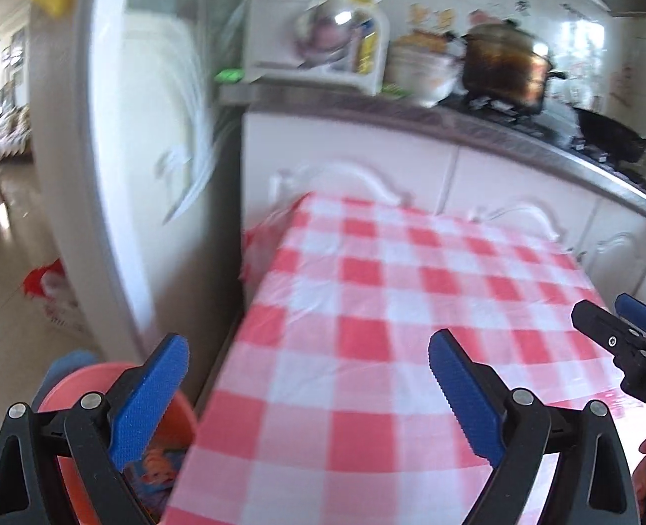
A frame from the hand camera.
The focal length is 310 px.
The distance from the camera to the checkered tablecloth at 384,319 comes out to 0.331 m.
In this photo, of the spot at pixel 492,142 and the spot at pixel 361,288, the more distant one is the spot at pixel 492,142.
The range from the camera to the spot at pixel 427,241 is 0.481 m.
In camera coordinates, the spot at pixel 129,302 has a depth of 0.369 m.
Looking through the camera, the spot at pixel 247,220 is about 0.637 m away.
The spot at pixel 390,245 is at a depth of 0.458 m.
The range from the camera to the spot at pixel 298,281 is 0.367 m.
